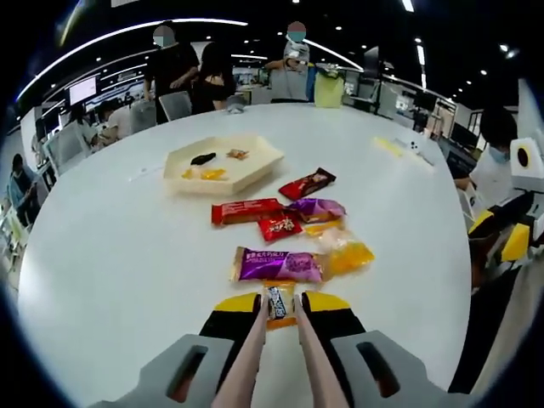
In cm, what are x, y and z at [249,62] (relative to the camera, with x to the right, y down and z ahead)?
(-78.5, -416.7, 381.7)

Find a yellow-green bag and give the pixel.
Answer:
[328,90]

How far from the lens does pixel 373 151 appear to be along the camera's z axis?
17.90 inches

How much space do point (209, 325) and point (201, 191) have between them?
0.681 ft

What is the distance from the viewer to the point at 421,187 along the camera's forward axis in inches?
12.45

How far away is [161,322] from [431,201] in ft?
1.543

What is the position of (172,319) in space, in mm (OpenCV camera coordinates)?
(-89, 93, 113)

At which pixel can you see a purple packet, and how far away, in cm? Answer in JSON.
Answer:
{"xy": [280, 264], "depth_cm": 15.0}

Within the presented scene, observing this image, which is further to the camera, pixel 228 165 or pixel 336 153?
pixel 336 153

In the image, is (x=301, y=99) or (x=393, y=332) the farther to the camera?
(x=301, y=99)

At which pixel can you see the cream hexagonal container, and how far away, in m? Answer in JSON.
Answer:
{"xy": [255, 175], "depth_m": 0.253}

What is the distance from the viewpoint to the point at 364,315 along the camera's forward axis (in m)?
0.125

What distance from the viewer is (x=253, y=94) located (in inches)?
149.76

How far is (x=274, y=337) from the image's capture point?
113 millimetres

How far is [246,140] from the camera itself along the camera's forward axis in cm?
36.4

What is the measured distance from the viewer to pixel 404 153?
0.498 meters

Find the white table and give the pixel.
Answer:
(110,255)

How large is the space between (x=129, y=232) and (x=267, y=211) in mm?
190

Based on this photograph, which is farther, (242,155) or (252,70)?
(252,70)

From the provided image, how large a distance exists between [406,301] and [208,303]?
190 mm

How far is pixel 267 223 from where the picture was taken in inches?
7.76

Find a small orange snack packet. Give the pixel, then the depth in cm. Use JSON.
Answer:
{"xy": [277, 303], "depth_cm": 10.7}
